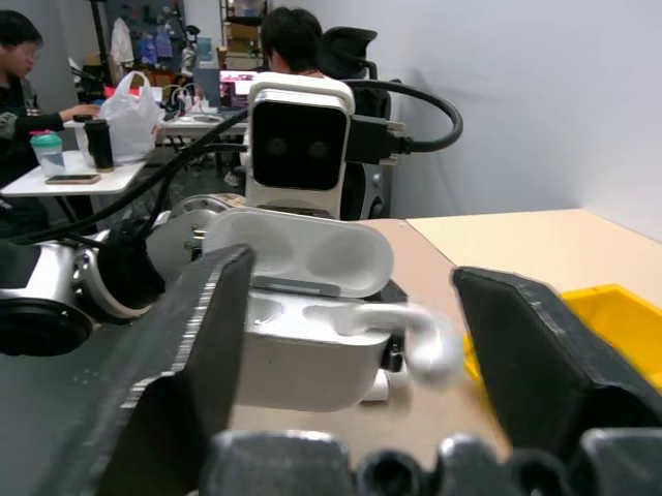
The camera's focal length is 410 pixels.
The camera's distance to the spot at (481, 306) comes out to 8.8 centimeters.
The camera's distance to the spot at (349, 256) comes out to 14.1 centimeters.
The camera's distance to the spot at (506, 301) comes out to 7.8 centimeters.
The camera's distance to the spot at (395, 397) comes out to 33.3 centimeters.
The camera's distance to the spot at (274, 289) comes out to 13.3 centimeters.
